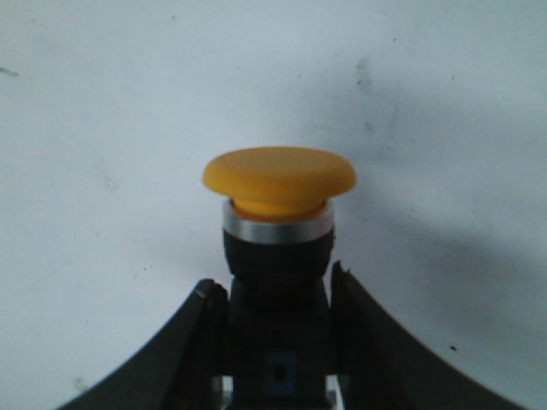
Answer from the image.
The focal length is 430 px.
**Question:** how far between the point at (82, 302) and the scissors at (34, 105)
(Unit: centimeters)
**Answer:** I can't spot any scissors.

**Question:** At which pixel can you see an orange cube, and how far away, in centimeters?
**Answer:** I don't see any orange cube in this image.

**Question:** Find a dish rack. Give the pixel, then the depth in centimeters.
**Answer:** I can't answer that: there isn't a dish rack in the photo.

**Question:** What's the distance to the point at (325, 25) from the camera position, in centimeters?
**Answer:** That's 19.0 cm.

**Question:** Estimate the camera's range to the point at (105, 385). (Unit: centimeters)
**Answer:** Close to 6.9 cm.

